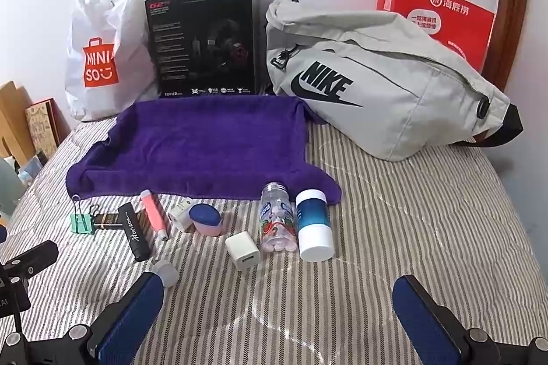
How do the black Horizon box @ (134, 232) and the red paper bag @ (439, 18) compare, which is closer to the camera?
the black Horizon box
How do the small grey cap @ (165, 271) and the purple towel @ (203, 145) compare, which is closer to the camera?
the small grey cap
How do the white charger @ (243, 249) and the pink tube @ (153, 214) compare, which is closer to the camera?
the white charger
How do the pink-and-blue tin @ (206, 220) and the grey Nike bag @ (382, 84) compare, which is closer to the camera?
the pink-and-blue tin
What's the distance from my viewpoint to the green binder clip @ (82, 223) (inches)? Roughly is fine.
12 in
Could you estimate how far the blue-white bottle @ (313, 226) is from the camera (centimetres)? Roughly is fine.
27 cm
